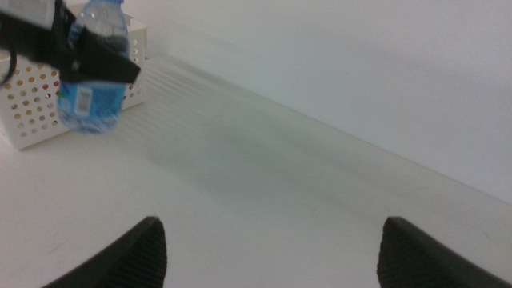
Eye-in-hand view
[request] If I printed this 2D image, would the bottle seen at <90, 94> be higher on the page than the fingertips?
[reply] yes
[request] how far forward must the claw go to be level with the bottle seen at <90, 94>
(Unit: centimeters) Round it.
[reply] around 26 centimeters
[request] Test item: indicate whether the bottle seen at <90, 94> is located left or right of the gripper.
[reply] left
